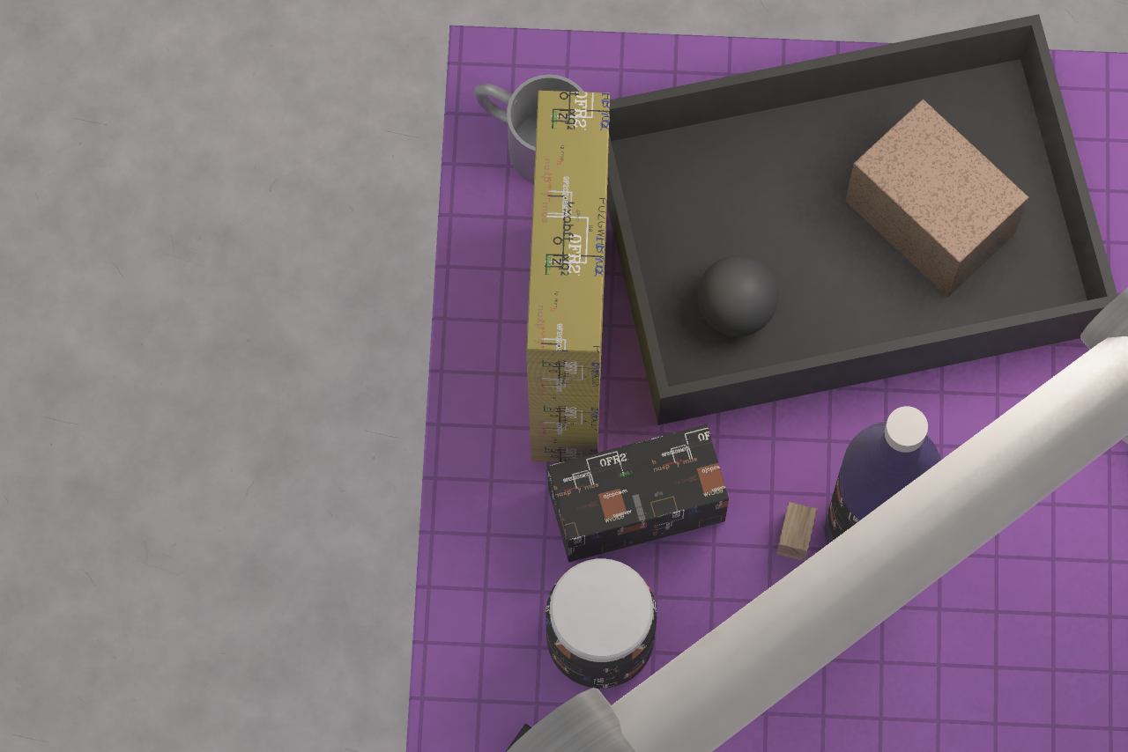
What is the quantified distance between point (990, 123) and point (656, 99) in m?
0.29

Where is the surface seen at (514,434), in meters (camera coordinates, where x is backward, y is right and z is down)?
(-2.681, -0.041, 0.048)

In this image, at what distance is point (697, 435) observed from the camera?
260.6cm

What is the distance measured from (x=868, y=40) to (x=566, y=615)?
1.43 meters

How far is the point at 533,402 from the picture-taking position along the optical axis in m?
2.52

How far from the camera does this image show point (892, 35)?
12.448ft

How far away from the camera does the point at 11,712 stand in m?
3.56

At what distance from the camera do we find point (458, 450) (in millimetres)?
2677

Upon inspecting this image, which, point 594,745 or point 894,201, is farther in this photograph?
point 894,201

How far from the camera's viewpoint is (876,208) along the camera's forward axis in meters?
2.69

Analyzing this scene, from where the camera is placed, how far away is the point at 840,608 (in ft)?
6.83

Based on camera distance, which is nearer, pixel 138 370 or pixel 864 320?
pixel 864 320

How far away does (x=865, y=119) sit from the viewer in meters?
2.76

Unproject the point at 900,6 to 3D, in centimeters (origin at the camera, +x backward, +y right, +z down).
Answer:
(-380.5, 39.2, -43.1)

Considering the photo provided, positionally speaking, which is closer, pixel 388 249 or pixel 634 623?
pixel 634 623

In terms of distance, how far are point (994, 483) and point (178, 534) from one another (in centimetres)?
164.6

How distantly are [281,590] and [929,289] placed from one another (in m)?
1.12
